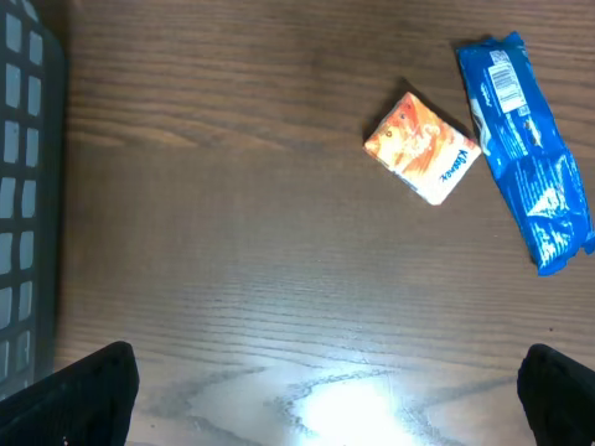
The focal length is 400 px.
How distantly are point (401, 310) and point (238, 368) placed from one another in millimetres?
145

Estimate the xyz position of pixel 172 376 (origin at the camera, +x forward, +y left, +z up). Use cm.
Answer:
(34.9, 10.5, -13.0)

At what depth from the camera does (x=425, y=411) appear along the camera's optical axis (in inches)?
13.01

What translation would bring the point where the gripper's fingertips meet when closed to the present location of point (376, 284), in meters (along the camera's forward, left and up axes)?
(0.237, -0.060, -0.017)

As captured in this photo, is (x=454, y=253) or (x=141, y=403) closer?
(x=454, y=253)

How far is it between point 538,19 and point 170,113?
1.028 feet

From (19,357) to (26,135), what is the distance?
157 millimetres

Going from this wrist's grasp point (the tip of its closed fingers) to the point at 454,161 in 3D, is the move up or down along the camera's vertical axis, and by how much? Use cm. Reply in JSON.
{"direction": "up", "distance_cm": 7.9}

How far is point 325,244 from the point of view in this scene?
0.335m

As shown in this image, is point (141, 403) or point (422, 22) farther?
point (141, 403)

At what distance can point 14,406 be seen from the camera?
6.9 centimetres

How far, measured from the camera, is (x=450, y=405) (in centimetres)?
32.8

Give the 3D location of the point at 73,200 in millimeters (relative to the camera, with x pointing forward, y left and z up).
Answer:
(352, 188, 19)

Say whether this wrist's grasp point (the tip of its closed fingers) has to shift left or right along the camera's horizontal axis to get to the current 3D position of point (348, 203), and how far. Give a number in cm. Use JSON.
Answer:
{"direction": "right", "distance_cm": 3.7}

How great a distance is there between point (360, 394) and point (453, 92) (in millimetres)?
263

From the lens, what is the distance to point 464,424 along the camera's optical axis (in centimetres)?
32.8

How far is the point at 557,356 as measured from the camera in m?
0.081

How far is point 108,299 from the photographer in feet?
1.156

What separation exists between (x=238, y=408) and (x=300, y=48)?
30.6 centimetres

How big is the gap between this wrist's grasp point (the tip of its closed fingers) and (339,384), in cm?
26.4

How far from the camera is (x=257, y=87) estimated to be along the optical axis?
0.336 meters

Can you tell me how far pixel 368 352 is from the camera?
13.14 inches

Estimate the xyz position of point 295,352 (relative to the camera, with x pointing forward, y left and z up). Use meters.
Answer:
(0.339, 0.001, -0.109)

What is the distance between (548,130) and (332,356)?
0.242 metres
